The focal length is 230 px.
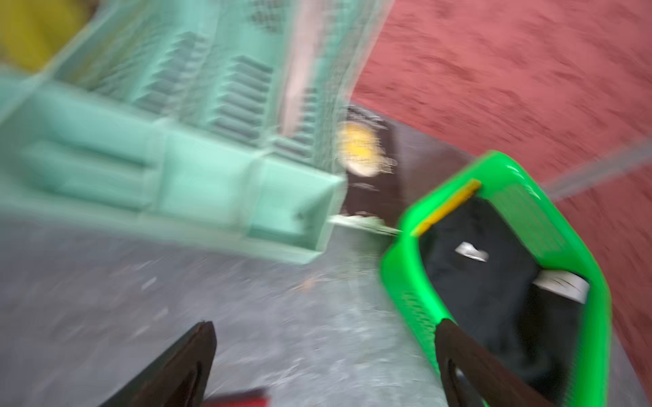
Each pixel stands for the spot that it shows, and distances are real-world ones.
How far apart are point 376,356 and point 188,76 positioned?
42.3 cm

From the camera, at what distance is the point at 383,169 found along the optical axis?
15.15 inches

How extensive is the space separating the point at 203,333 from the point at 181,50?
0.39 m

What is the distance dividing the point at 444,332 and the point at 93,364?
25.1 centimetres

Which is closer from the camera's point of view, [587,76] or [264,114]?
[264,114]

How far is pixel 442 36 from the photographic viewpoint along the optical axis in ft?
1.30

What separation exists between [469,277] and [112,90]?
485 millimetres

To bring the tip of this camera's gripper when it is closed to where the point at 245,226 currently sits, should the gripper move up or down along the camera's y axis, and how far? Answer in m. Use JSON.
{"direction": "up", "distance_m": 0.027}

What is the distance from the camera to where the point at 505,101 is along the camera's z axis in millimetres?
490

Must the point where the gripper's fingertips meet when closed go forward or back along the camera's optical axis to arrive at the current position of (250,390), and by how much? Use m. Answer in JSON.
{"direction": "forward", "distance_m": 0.112}

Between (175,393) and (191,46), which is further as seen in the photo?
(191,46)

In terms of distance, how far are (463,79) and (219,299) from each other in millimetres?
549

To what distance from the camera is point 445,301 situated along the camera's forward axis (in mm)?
283

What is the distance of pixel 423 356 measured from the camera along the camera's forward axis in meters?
0.29

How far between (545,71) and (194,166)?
62.1cm

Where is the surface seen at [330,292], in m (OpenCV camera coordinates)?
(0.008, 0.104, 0.278)

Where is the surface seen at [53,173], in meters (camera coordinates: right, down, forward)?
(-0.227, -0.022, 0.191)

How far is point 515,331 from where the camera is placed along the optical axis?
0.32 metres

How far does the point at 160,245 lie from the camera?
227 mm

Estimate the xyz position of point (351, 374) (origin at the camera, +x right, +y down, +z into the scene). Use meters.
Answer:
(0.030, 0.176, 0.248)

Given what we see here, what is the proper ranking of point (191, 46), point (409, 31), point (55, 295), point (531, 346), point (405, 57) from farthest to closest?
point (405, 57)
point (409, 31)
point (191, 46)
point (531, 346)
point (55, 295)

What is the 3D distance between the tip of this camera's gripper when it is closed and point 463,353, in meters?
0.05

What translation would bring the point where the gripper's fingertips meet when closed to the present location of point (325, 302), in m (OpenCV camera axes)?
(0.002, 0.061, 0.175)

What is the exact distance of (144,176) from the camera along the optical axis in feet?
0.63

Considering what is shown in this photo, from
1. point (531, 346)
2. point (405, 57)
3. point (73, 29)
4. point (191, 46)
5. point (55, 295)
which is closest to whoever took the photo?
point (55, 295)

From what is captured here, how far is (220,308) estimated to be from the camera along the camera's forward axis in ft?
0.74

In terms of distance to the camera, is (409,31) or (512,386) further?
(409,31)
